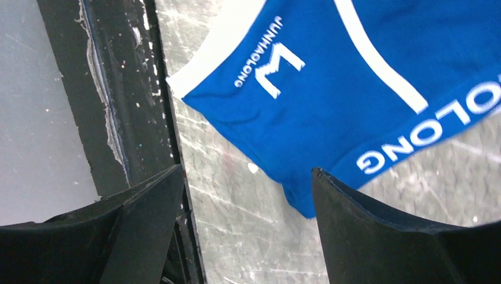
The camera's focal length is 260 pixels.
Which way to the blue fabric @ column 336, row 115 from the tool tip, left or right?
right
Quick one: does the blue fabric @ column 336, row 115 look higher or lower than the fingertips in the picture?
higher
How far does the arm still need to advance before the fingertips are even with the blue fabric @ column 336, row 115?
approx. 60 mm
